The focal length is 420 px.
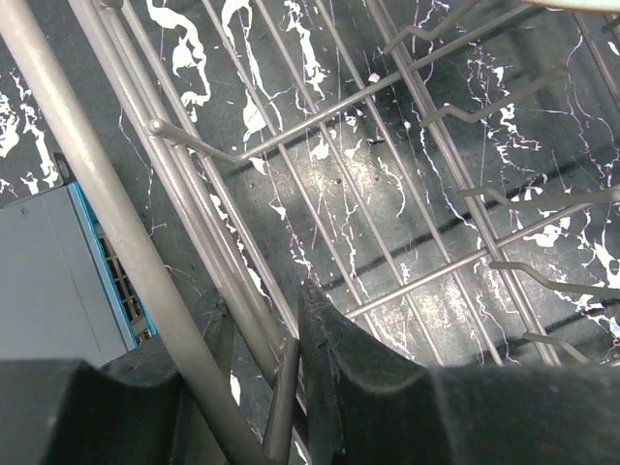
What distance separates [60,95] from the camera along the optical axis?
0.225 ft

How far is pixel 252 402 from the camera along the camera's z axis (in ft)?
0.925

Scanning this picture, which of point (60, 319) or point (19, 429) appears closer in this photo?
point (19, 429)

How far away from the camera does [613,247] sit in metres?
0.276

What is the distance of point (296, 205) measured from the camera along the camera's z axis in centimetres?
27.3

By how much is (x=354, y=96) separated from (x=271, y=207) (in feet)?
0.281

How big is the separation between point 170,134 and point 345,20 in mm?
190

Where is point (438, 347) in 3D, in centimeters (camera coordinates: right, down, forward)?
(8.3, 7.5, 28.0)

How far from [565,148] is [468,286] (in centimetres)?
10.3

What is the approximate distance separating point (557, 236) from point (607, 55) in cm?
11.3

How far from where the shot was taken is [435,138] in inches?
10.66

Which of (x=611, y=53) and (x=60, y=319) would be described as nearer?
(x=60, y=319)

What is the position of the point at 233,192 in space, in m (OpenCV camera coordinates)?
(-0.050, -0.026, 0.273)

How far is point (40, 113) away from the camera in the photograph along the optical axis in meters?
0.268

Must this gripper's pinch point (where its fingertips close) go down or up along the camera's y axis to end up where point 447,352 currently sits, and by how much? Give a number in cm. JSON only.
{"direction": "down", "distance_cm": 5.9}

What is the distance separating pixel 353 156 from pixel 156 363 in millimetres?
219

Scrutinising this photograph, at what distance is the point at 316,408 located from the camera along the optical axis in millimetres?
87

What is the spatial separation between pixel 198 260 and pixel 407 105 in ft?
0.550

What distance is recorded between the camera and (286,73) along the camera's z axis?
0.879 ft

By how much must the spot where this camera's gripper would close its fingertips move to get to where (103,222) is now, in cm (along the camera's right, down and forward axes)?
(-2.0, -2.1, -7.8)

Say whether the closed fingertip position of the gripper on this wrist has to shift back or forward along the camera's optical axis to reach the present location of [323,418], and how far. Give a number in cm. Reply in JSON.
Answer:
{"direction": "back", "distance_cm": 7.3}

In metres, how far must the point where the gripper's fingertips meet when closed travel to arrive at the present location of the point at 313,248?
0.128

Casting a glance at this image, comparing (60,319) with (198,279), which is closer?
(60,319)

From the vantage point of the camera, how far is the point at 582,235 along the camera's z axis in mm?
276

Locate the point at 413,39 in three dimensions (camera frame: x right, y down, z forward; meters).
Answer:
(0.064, -0.120, 0.267)

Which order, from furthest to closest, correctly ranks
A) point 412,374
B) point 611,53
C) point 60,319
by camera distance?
point 611,53 > point 60,319 > point 412,374

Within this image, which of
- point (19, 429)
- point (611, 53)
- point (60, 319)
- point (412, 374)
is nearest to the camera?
point (19, 429)
